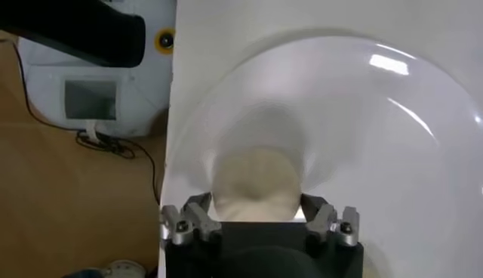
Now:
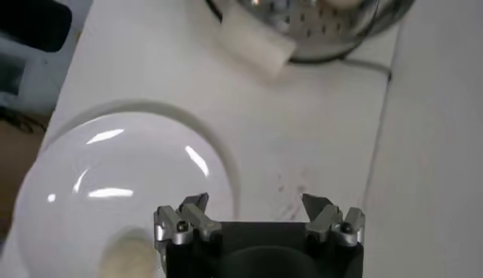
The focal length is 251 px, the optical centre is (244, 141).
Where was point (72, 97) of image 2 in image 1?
[190, 56]
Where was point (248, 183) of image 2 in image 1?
out of view
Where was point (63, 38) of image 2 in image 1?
[141, 48]
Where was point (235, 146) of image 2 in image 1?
[456, 67]
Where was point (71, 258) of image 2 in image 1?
out of view
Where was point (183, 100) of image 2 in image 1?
[350, 14]
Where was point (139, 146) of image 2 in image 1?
[307, 102]
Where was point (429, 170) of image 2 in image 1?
out of view
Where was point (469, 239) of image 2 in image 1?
out of view
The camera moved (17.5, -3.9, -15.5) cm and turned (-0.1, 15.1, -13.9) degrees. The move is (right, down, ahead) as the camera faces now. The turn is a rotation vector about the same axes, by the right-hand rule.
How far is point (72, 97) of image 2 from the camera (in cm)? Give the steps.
Match in image 1: (190, 56)
Lens distortion: small
With the camera's turn undone = (190, 56) rotated by (0.1, -15.1, 13.9) degrees = (141, 28)
Disparity in x = 141 - 72 = 69 px
Pixels from centre = 141 - 244 = -103 px
Depth = (focal length * move right - pixels from centre * move ahead) / disparity = (251 * 17.5 - (-103) * (-15.5)) / 69 = (4392.5 - 1596.5) / 69 = 2796 / 69 = 40.5 cm
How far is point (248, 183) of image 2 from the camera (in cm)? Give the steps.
Match in image 1: out of view, so can't triangulate
Depth by eye ≈ 46.8 cm
